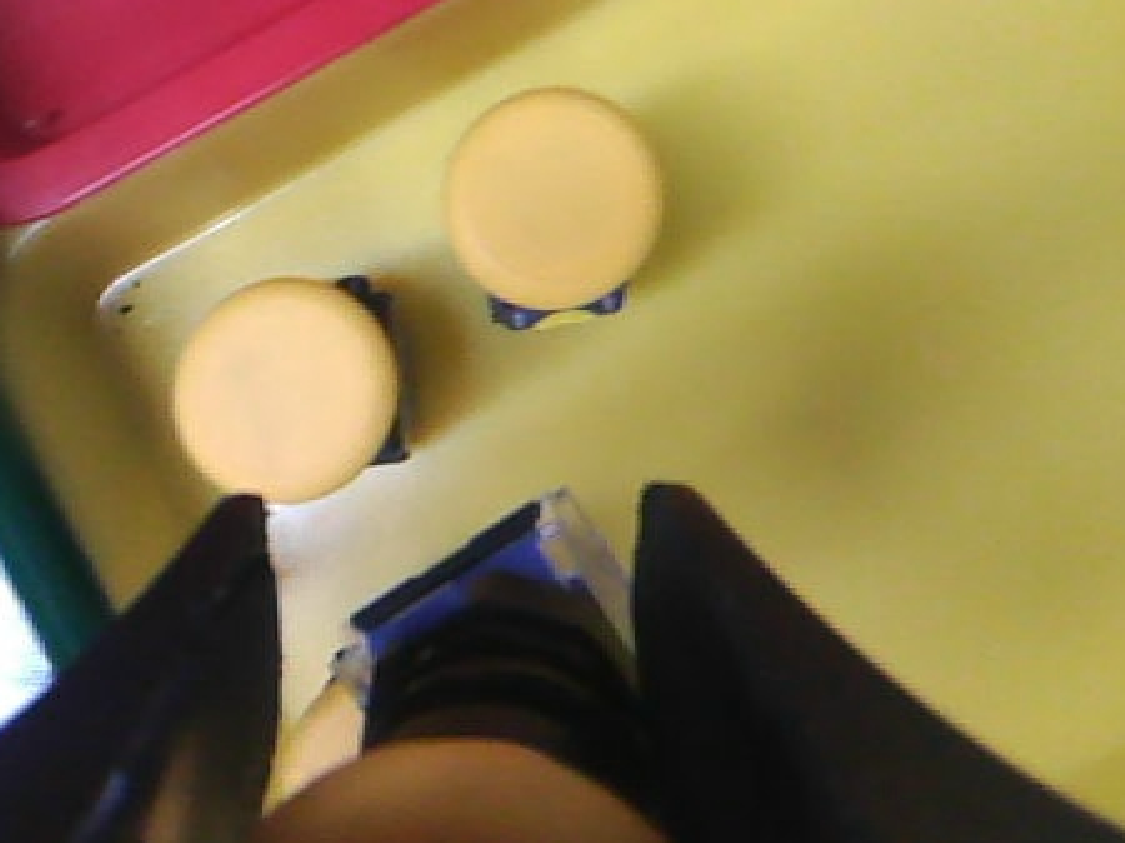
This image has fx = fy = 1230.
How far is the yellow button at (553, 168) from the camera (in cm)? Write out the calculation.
Actual size ≈ 3.8 cm
Edge pixels: (553, 88), (553, 308)
Apparent size = 308 - 88 = 220 px
Distance = focal length × actual size / apparent size = 1230 × 3.8 / 220 = 21.2 cm
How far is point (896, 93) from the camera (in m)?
0.28
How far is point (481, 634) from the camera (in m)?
0.12
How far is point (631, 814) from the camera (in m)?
0.09
